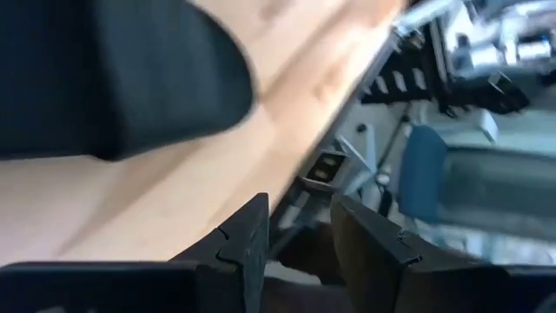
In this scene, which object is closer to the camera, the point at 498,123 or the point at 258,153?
the point at 258,153

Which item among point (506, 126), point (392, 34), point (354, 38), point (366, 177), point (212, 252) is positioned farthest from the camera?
point (506, 126)

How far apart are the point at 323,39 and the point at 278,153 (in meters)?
0.15

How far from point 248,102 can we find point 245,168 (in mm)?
66

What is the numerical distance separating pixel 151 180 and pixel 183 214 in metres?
0.04

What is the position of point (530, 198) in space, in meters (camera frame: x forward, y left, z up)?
(1.525, -1.373, -0.218)

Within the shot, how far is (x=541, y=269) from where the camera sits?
36mm

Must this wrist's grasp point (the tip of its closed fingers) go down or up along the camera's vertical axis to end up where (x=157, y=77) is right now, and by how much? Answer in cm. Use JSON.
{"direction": "up", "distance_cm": 6.0}

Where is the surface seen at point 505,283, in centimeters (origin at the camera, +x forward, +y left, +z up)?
(3.6, -2.9, -1.6)

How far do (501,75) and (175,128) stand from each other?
65.9cm

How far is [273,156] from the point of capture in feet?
0.93

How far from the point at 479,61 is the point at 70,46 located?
2764mm

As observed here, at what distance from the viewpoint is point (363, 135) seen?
6.717ft

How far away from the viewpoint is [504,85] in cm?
54.9

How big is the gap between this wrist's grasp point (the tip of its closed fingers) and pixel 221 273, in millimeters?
69

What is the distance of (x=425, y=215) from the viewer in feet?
5.12

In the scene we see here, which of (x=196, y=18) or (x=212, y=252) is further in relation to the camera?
(x=196, y=18)

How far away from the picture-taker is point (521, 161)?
5.060 ft

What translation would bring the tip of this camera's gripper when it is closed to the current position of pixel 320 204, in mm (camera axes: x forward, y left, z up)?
(173, -30, -27)

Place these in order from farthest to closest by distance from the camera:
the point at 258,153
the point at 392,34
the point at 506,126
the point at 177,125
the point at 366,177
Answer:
the point at 506,126, the point at 366,177, the point at 392,34, the point at 258,153, the point at 177,125

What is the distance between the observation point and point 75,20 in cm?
12.6

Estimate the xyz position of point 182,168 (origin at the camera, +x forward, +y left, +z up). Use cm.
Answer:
(21.7, 7.5, -0.7)

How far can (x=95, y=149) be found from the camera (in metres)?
0.14

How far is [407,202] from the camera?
144.4cm

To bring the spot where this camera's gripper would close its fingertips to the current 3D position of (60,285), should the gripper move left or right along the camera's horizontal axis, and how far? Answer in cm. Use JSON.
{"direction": "left", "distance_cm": 3.7}

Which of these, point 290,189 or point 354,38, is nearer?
point 290,189

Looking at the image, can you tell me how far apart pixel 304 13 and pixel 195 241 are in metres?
0.26
